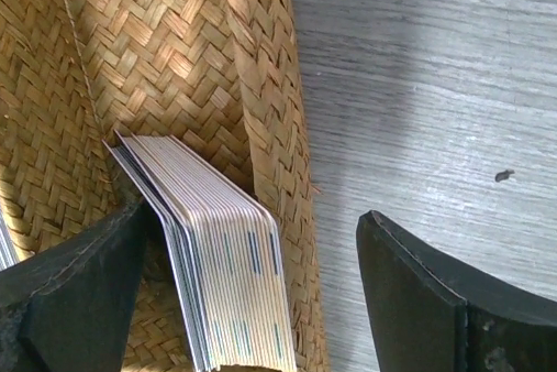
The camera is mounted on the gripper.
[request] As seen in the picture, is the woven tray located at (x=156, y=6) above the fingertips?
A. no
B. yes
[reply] B
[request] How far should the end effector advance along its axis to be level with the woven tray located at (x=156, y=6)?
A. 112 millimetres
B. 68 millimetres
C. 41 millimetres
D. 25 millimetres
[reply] B
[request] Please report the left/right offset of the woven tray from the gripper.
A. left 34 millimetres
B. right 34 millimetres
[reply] A
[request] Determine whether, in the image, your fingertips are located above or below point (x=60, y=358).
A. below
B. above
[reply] B
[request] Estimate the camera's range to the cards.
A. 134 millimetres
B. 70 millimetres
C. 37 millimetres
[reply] A
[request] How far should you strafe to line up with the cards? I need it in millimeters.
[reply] left 6 millimetres
